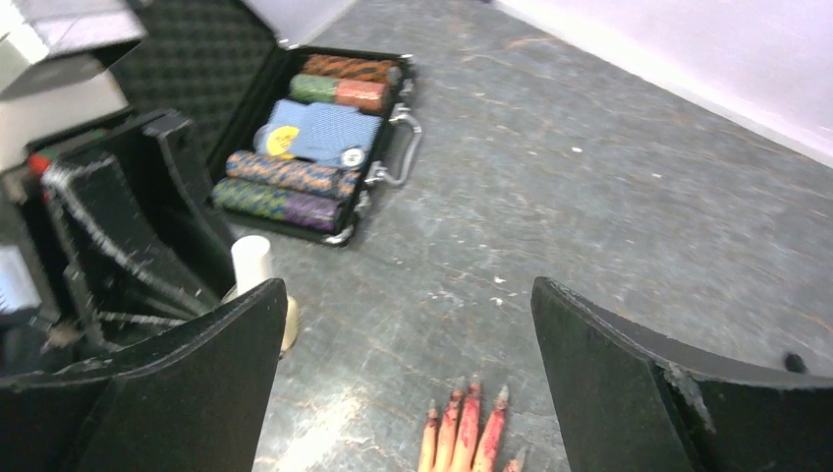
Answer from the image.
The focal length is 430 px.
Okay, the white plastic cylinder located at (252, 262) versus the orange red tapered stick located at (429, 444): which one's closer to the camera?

The nearer one is the white plastic cylinder.

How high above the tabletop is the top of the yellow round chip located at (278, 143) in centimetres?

Its top is 2.9 centimeters up.

